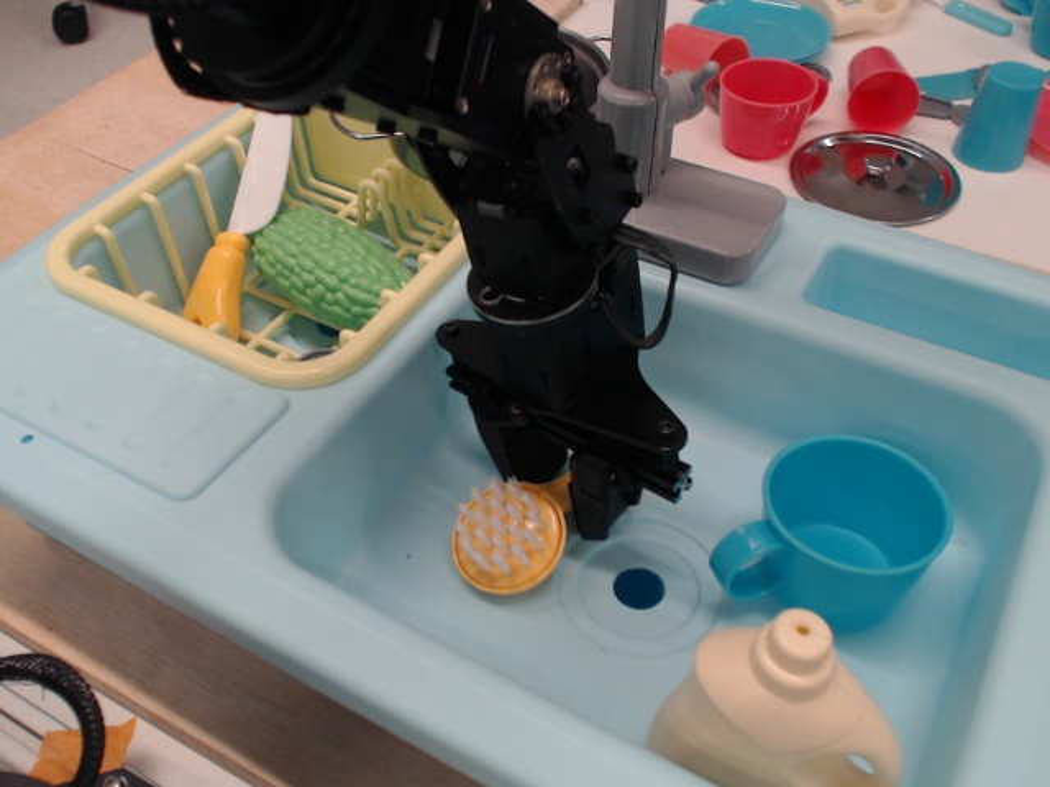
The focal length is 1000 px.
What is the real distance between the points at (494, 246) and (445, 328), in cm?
8.0
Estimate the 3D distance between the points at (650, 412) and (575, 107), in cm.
10.4
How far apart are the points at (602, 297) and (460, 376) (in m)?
0.078
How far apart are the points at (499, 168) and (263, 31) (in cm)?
11.9
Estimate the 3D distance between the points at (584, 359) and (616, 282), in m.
0.026
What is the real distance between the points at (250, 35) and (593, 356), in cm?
17.4
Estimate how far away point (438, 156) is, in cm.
27.7
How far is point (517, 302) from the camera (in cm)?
29.2
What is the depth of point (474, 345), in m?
0.349
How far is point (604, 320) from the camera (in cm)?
31.6
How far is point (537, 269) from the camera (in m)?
0.280
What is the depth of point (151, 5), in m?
0.150
